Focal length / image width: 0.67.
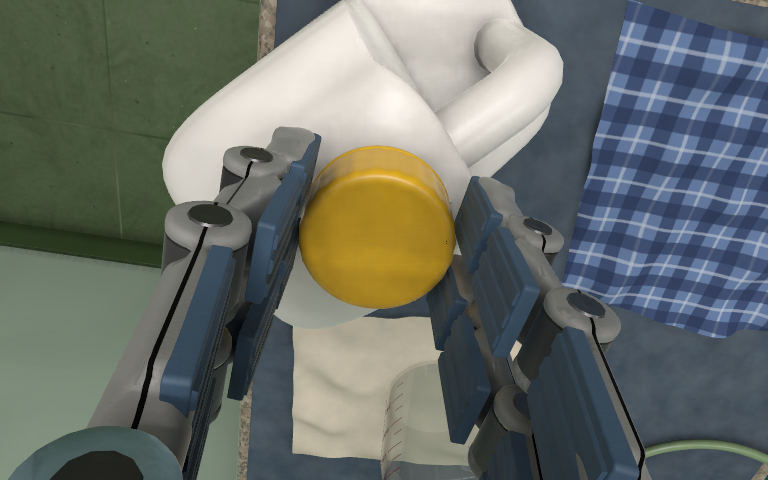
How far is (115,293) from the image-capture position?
1.191 meters

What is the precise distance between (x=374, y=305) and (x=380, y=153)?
0.047 metres

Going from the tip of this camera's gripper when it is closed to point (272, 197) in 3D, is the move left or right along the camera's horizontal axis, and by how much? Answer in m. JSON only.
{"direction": "left", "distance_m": 0.021}

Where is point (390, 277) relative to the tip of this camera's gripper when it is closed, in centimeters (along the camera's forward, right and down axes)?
(0.9, 0.4, 0.7)

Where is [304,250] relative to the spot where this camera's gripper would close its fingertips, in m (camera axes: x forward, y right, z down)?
(0.005, -0.021, -0.001)

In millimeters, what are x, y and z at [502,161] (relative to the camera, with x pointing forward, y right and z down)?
(284, 65, -43)

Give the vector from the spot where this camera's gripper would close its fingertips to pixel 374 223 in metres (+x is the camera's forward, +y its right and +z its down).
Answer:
(0.001, -0.001, -0.009)

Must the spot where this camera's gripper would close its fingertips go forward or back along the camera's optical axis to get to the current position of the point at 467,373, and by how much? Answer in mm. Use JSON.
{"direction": "back", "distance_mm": 25}

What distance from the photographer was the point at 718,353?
0.515 metres

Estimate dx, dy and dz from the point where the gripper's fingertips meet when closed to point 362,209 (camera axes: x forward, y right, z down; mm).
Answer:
(-1, -4, -13)

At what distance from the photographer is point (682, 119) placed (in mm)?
402

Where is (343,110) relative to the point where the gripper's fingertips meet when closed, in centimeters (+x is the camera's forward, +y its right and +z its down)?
(2.3, -1.1, -4.7)

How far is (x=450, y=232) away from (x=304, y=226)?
42mm

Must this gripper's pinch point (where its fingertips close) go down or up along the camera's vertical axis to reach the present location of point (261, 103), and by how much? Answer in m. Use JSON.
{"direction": "up", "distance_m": 0.053}

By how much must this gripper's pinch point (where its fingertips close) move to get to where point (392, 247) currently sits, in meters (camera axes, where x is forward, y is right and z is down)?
(0.004, 0.005, -0.002)

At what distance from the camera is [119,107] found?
1.215m

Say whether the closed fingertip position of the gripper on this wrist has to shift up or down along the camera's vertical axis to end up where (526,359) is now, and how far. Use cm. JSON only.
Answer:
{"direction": "down", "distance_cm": 2.0}

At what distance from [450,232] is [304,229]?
0.042 meters

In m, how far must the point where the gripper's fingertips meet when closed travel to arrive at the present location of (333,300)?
0.074

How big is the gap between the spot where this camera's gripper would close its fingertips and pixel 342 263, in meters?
0.013
